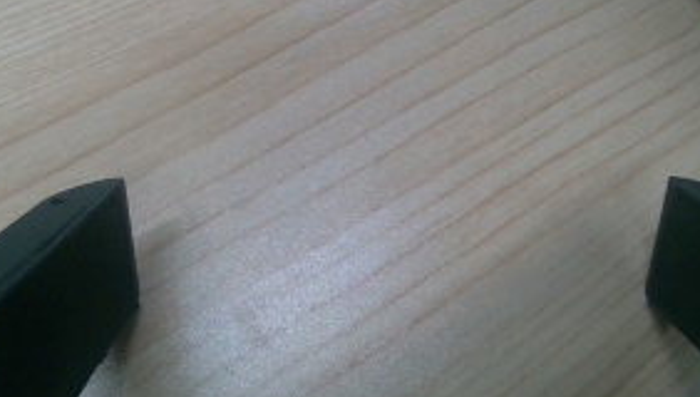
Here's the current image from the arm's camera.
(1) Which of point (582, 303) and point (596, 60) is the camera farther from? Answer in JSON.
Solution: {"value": "point (596, 60)"}
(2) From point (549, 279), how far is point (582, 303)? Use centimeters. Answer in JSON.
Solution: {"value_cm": 0.8}
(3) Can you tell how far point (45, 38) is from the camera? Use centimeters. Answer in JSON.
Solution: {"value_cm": 13.5}
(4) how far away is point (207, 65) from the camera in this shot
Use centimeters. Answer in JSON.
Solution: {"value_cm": 13.5}
